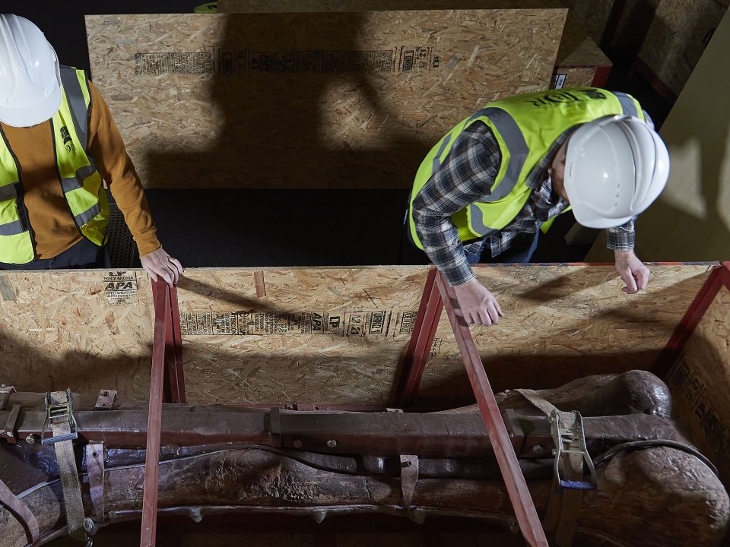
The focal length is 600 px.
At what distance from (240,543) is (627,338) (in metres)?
2.08

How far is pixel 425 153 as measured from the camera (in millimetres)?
4649

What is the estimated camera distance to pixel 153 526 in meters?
1.76

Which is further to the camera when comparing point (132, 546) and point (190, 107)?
point (190, 107)

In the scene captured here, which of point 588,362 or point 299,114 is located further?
point 299,114

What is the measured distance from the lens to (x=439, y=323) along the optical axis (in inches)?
110

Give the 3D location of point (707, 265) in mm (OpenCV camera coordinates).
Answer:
(1517, -36, 2733)

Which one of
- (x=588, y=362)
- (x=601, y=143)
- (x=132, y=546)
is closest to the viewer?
(x=601, y=143)

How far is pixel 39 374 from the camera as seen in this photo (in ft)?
9.24

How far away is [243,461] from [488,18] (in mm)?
3250

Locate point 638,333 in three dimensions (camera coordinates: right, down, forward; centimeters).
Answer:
(134, 29, 300)

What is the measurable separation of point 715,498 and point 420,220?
142 cm

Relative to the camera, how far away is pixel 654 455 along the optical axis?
7.36 feet

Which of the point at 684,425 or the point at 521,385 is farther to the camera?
the point at 521,385

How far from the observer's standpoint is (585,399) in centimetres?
272

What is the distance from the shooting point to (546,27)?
13.4 ft

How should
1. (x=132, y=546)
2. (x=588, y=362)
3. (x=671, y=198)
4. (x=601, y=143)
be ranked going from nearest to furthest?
(x=601, y=143) → (x=132, y=546) → (x=588, y=362) → (x=671, y=198)

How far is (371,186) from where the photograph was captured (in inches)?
192

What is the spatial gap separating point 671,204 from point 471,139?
2238 mm

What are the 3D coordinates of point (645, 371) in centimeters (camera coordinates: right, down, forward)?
(119, 42, 261)

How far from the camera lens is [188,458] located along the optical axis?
227 cm

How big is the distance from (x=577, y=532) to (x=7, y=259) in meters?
2.59

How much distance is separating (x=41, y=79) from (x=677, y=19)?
5.73 meters
